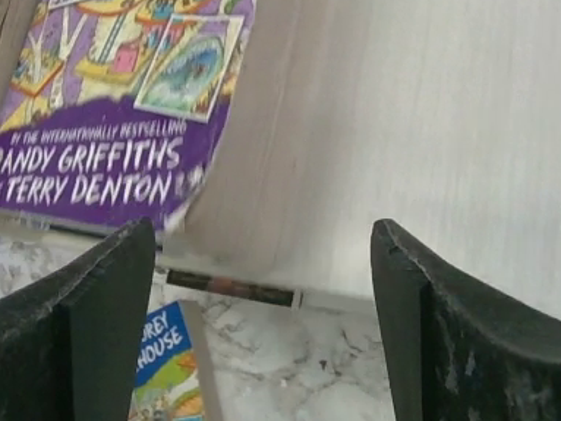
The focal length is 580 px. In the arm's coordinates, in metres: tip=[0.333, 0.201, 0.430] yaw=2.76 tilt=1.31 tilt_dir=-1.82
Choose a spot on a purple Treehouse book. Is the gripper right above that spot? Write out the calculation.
Purple Treehouse book: pixel (110, 123)
Where the gripper would land: (345, 278)
Error right in the picture ≈ -0.072 m
Error up in the picture ≈ 0.055 m
Picture right, in the arm's axes = (cos(yaw), sin(yaw)) = (cos(2.76), sin(2.76)) = (-0.928, 0.372)
Picture up, in the arm's axes = (-sin(yaw), cos(yaw)) = (-0.372, -0.928)
Move = error right × picture right + error up × picture up = -0.072 × (-0.928, 0.372) + 0.055 × (-0.372, -0.928) = (0.046, -0.078) m
Target = tip + move = (0.333, 0.201) + (0.046, -0.078) = (0.379, 0.123) m
Distance to move = √(0.046² + (-0.078)²) = 0.091 m
Lined up (within 0.02 m)? 0.091 ≥ 0.02, so no
